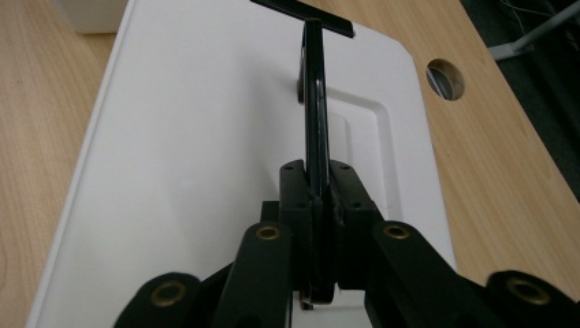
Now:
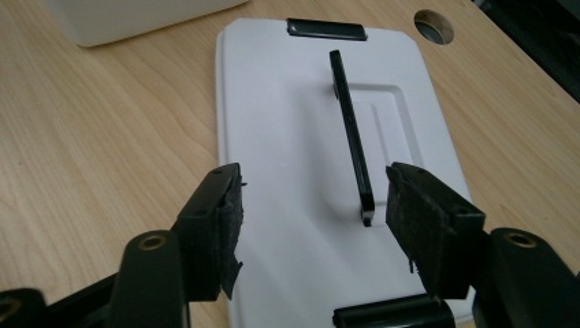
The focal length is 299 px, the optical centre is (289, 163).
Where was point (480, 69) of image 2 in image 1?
[480, 133]
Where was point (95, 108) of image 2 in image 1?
[74, 97]
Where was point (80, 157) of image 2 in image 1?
[47, 145]
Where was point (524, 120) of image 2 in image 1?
[508, 197]
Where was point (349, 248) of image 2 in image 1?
hidden
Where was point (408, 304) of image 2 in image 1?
out of view
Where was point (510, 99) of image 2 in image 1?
[501, 171]
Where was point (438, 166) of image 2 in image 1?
hidden
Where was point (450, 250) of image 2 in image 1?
on the gripper
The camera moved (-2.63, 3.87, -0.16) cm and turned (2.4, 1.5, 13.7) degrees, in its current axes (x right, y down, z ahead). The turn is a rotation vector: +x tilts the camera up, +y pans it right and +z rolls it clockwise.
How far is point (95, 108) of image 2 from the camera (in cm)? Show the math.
Match in image 1: (74, 97)
Lens distortion: small
Corrected for the turn = (74, 97) rotated by (-2.4, -1.5, -13.7) degrees = (55, 163)
Parallax in y = 163 - 108 = 55 px
Pixels from centre = 163 - 163 = 0 px
Depth = (focal length · move down - pixels from centre · move ahead) / parallax = (299 · 3.87 - 0 · (-0.16)) / 55 = (1157.13 - 0) / 55 = 1157.13 / 55 = 21.0 cm
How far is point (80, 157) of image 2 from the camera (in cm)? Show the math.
Match in image 1: (47, 145)
Lens distortion: small
Corrected for the turn = (47, 145) rotated by (-2.4, -1.5, -13.7) degrees = (37, 217)
Parallax in y = 217 - 157 = 60 px
Pixels from centre = 217 - 163 = 54 px
Depth = (focal length · move down - pixels from centre · move ahead) / parallax = (299 · 3.87 - 54 · (-0.16)) / 60 = (1157.13 - (-8.64)) / 60 = 1165.77 / 60 = 19.4 cm
